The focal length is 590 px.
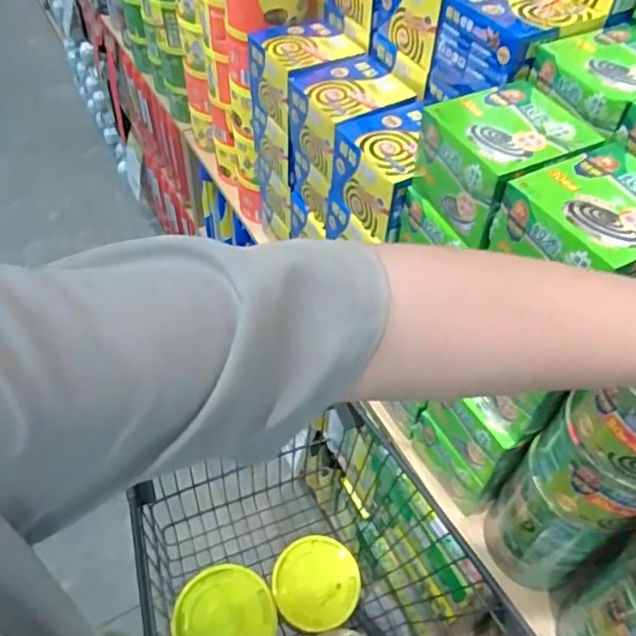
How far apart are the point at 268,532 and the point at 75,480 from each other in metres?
0.94

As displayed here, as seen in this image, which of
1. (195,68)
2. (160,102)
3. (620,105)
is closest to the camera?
(620,105)

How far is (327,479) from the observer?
3.968ft

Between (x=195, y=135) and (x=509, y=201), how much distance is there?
1.13 m

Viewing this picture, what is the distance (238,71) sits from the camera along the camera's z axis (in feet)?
3.41

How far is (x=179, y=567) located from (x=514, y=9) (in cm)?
101.9

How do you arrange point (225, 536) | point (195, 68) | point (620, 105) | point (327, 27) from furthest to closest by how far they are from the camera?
point (195, 68) → point (225, 536) → point (327, 27) → point (620, 105)

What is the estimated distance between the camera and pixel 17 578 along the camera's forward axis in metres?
0.26

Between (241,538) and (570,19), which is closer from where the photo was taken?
(570,19)

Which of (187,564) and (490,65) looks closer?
(490,65)

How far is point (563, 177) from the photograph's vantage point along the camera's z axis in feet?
1.82

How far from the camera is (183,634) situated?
0.83 m

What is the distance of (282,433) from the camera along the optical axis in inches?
11.84

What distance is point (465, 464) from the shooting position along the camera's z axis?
82.9 cm

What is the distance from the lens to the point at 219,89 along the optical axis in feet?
3.96

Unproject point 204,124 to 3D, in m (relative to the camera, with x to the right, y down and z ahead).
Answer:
(-0.274, -0.466, 1.430)

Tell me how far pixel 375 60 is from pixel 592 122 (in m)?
0.39

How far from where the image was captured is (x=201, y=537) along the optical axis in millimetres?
1106

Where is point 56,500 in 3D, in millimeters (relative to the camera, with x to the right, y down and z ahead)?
(-118, 82, 267)

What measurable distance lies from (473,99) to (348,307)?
471mm

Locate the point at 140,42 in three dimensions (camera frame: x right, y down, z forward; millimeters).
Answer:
(-503, -779, 1677)

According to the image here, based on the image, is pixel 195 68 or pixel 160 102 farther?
pixel 160 102

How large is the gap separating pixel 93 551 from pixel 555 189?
1.45m
